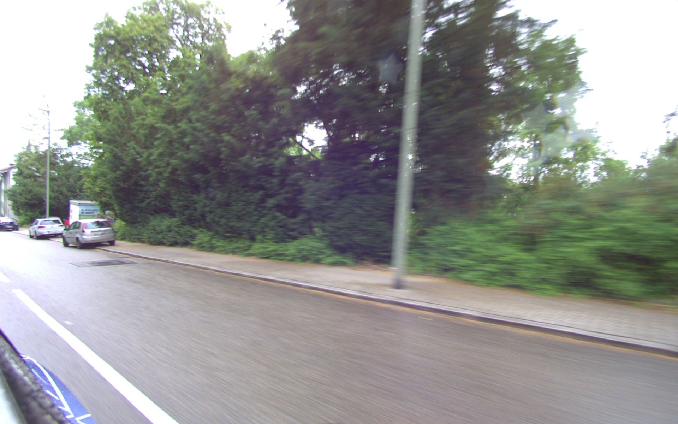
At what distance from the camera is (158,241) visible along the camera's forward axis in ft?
59.7

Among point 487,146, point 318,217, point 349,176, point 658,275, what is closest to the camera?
point 658,275

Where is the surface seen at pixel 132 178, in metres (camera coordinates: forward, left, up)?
(18.95, 10.82, 1.67)

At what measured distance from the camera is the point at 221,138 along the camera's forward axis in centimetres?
1176

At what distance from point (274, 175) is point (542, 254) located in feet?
27.2

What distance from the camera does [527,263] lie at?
22.8ft

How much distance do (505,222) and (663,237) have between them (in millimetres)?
2976

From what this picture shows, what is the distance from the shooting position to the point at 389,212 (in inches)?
366

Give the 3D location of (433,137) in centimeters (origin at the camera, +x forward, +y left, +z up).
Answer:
(833, -235, 167)

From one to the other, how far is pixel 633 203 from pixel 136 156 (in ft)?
64.5

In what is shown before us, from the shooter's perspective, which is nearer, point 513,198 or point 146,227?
point 513,198

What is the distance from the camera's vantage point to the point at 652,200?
20.8 ft

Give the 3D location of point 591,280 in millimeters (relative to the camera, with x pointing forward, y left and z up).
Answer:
(6379, -4669, -1215)

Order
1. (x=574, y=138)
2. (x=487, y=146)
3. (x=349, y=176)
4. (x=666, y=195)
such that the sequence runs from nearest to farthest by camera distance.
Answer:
(x=666, y=195), (x=487, y=146), (x=349, y=176), (x=574, y=138)

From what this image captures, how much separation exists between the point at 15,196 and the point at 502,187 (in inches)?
2530

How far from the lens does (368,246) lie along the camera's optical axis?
31.1 ft

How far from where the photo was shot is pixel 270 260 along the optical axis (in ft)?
38.7

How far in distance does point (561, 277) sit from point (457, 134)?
13.3 ft

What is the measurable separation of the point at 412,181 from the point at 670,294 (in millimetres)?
5020

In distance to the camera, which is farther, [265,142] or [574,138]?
[574,138]

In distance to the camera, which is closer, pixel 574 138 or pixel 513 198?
pixel 513 198

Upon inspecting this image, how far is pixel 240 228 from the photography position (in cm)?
1321

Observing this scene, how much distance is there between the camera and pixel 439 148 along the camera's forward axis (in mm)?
8806
